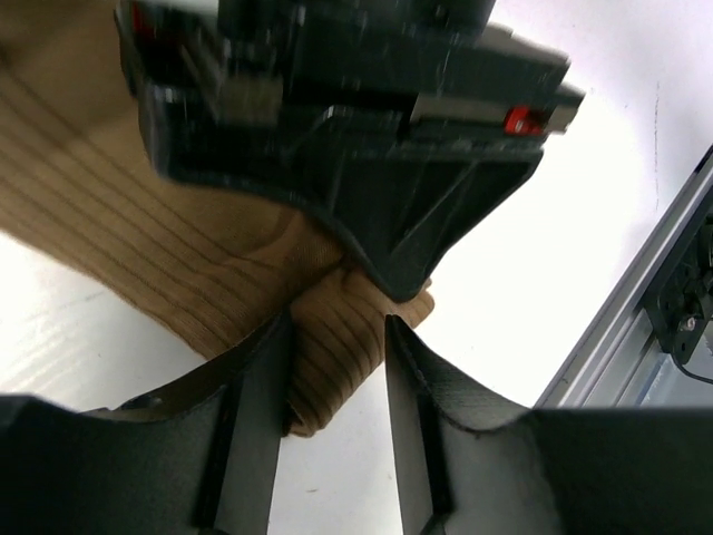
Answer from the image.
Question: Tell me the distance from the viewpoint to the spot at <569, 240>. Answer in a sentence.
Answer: The camera is separated from the spot at <569, 240> by 27.5 centimeters.

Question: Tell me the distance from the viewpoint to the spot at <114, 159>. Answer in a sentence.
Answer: The camera is separated from the spot at <114, 159> by 13.8 centimeters.

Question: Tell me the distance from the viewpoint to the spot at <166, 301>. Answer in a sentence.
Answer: The camera is separated from the spot at <166, 301> by 14.6 centimeters.

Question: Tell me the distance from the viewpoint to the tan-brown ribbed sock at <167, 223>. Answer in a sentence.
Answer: The camera is separated from the tan-brown ribbed sock at <167, 223> by 14.6 centimeters.

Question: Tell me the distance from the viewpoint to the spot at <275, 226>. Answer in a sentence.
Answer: The camera is separated from the spot at <275, 226> by 16.5 centimeters.

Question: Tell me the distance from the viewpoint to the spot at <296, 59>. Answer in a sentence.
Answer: The camera is separated from the spot at <296, 59> by 6.6 centimeters.

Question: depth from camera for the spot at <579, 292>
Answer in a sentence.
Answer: In camera coordinates, the spot at <579, 292> has a depth of 28.0 centimeters.

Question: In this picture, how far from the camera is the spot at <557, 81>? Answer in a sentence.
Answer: The scene depth at the spot at <557, 81> is 9.8 centimeters.

